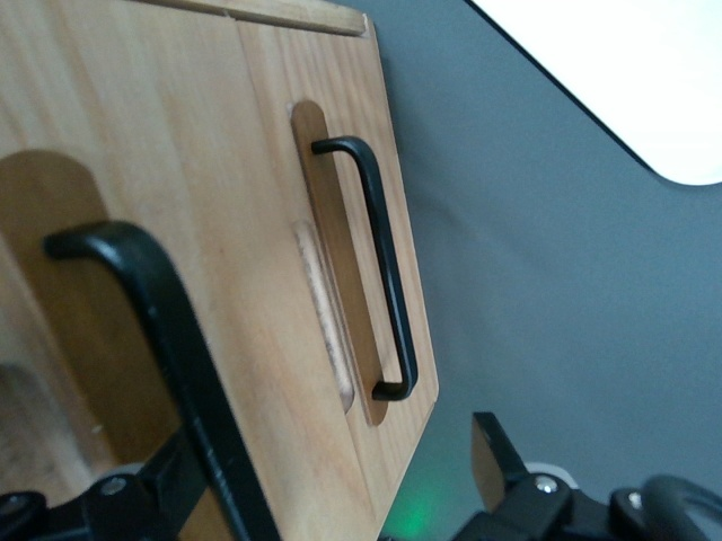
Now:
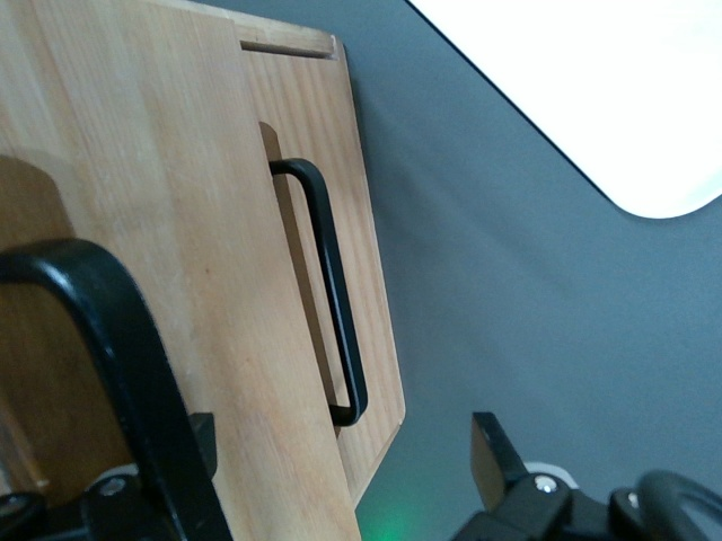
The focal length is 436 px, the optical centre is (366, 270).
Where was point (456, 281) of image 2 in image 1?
[490, 257]
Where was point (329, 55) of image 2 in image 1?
[362, 34]
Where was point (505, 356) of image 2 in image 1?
[541, 330]
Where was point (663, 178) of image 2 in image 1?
[705, 144]
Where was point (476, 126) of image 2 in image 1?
[511, 101]
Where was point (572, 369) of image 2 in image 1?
[609, 339]
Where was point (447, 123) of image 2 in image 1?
[481, 98]
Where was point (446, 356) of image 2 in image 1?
[480, 333]
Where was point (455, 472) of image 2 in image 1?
hidden
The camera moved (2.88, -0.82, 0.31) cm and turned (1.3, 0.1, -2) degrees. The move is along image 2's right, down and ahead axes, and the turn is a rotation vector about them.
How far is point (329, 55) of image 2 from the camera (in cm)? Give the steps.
Match in image 1: (362, 34)
Lens distortion: small
Corrected for the turn = (362, 34) rotated by (-1.3, -0.1, 2) degrees = (369, 47)
Disparity in x = 369 − 329 = 40 px
Pixels from centre = 369 − 366 = 3 px
Depth = (focal length × move right − pixels from centre × move ahead) / disparity = (436 × 2.88 − 3 × 0.31) / 40 = (1255.68 − 0.93) / 40 = 1254.75 / 40 = 31.4 cm
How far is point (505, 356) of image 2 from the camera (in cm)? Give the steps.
Match in image 1: (541, 330)
Lens distortion: small
Corrected for the turn = (541, 330) rotated by (-1.3, -0.1, 2) degrees = (538, 346)
Disparity in x = 538 − 505 = 33 px
Pixels from centre = 538 − 366 = 172 px
Depth = (focal length × move right − pixels from centre × move ahead) / disparity = (436 × 2.88 − 172 × 0.31) / 33 = (1255.68 − 53.32) / 33 = 1202.36 / 33 = 36.4 cm
